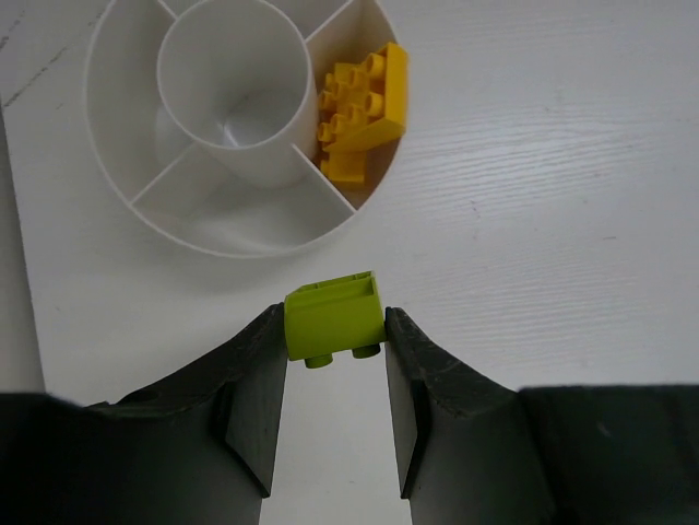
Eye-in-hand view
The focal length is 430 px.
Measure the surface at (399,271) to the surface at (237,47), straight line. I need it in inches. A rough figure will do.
roughly 6 inches
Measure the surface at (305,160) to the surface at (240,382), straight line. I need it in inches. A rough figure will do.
roughly 5 inches
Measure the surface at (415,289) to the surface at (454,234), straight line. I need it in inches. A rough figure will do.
roughly 2 inches
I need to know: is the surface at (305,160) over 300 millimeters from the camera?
no
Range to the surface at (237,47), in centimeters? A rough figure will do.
roughly 20 centimeters
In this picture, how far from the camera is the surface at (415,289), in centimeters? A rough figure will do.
roughly 29 centimeters
